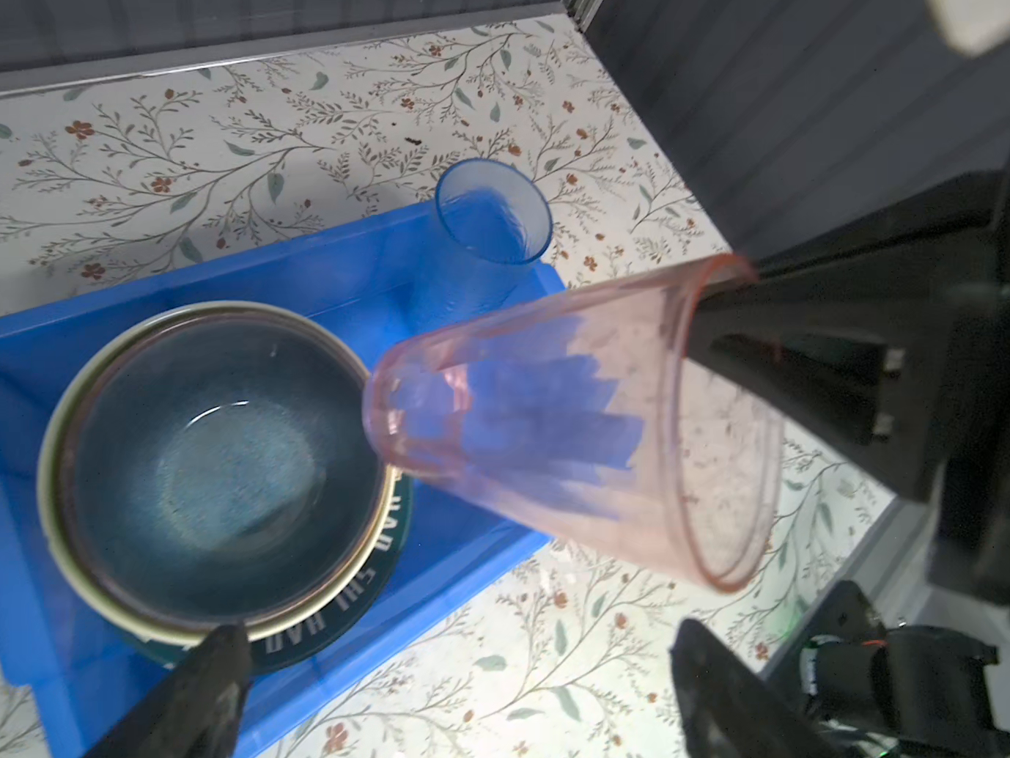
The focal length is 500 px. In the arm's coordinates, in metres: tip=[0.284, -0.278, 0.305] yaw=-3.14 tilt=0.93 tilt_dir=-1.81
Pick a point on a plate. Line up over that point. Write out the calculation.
Plate: pixel (354, 608)
Going straight down, the gripper lands at: (329, 624)
Offset right in the image ≈ 0.014 m
Offset up in the image ≈ 0.008 m
Image right, in the arm's axes = (cos(yaw), sin(yaw)) = (cos(-3.14), sin(-3.14)) = (-1.000, -0.002)
Image up, in the arm's axes = (-sin(yaw), cos(yaw)) = (0.002, -1.000)
Move = offset right × image right + offset up × image up = 0.014 × (-1.000, -0.002) + 0.008 × (0.002, -1.000) = (-0.014, -0.008) m
Target = tip + move = (0.284, -0.278) + (-0.014, -0.008) = (0.270, -0.286) m
Distance to move = √((-0.014)² + (-0.008)²) = 0.016 m
Lined up before moving (within 0.02 m)? 0.016 < 0.02, so yes
